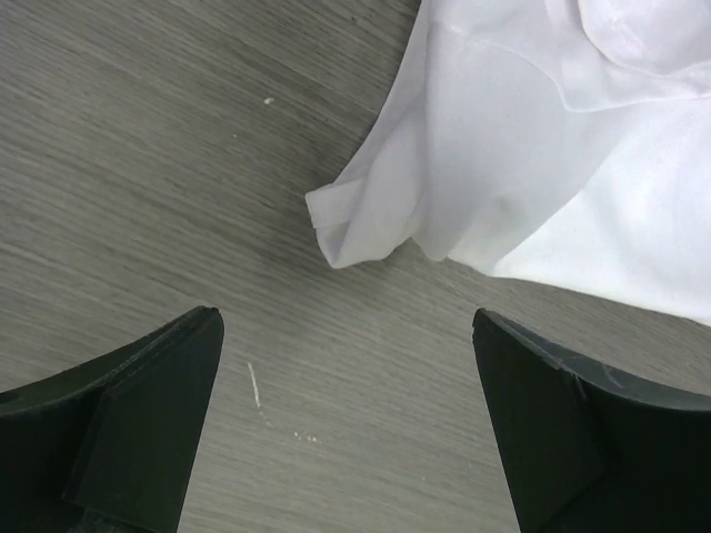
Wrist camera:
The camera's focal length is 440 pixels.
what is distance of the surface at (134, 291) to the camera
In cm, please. 18.3 cm
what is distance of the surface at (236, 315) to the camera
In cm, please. 19.3 cm
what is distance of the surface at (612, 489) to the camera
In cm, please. 7.2 cm
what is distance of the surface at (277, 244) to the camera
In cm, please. 18.6 cm
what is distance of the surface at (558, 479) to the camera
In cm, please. 9.0 cm
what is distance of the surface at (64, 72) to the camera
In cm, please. 15.6 cm
